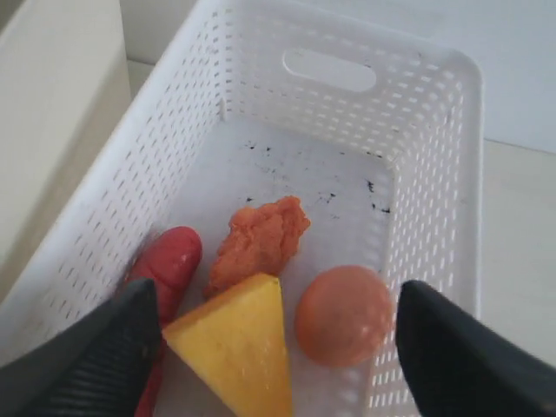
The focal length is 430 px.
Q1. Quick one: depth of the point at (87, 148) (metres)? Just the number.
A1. 0.196

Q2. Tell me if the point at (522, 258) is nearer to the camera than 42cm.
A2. Yes

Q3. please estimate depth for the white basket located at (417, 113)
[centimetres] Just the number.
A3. 24.3

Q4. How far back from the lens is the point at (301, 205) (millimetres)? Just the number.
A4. 258

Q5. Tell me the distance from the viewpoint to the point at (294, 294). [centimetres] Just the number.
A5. 22.8

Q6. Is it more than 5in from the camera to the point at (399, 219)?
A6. Yes

